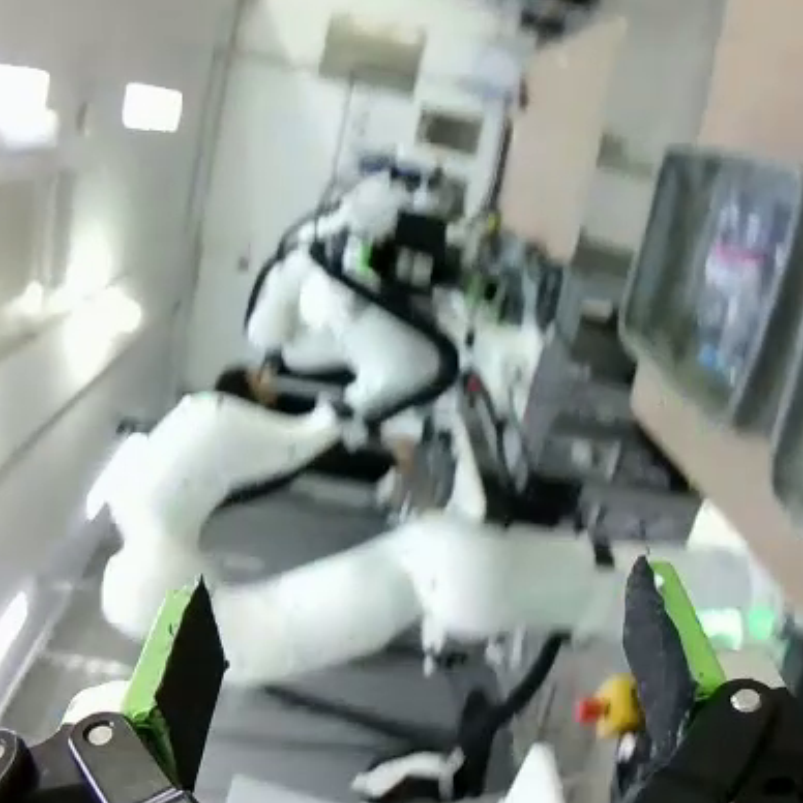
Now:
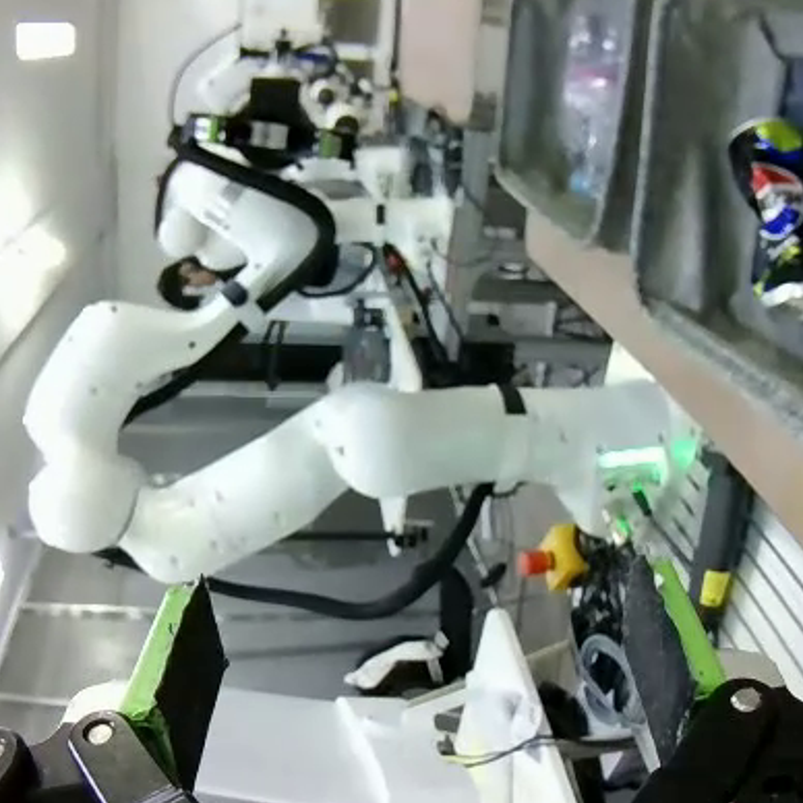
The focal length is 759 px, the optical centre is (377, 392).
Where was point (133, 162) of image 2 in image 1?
[219, 242]
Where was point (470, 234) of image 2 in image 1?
[556, 370]
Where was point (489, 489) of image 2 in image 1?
[565, 639]
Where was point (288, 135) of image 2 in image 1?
[433, 266]
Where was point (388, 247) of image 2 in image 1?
[470, 371]
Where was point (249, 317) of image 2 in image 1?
[353, 435]
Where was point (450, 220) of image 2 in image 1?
[537, 354]
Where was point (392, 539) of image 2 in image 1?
[430, 657]
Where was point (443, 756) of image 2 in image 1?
out of view
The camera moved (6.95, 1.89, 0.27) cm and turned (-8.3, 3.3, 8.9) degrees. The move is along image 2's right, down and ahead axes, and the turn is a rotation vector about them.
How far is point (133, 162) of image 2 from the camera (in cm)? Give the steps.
Same point in image 1: (219, 242)
Lens distortion: too large to triangulate
Depth by eye ~ 519.6 cm
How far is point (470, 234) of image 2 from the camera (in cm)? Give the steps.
Same point in image 1: (556, 370)
Lens distortion: small
Without the rotation = (556, 370) rotated by (8.3, -3.3, -8.9) degrees = (499, 236)
Shift in x = 499 - 470 = 29 px
Pixels from centre = 499 - 377 = 122 px
Depth = (focal length * move right - pixels from centre * move ahead) / shift = (759 * 6.95 - 122 * 0.27) / 29 = (5275.05 - 32.94) / 29 = 5242.11 / 29 = 180.8 cm
